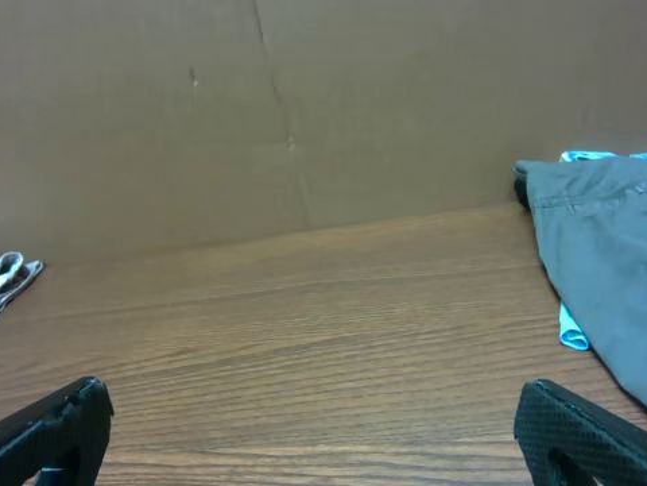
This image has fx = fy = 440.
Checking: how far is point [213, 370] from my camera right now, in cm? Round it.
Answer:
40 cm
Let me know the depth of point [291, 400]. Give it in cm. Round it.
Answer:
35 cm
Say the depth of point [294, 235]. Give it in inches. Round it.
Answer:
25 in
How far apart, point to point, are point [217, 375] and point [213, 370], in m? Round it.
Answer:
0.01 m
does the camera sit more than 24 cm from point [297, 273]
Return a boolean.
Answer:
true
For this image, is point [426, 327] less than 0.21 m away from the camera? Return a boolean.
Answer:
false
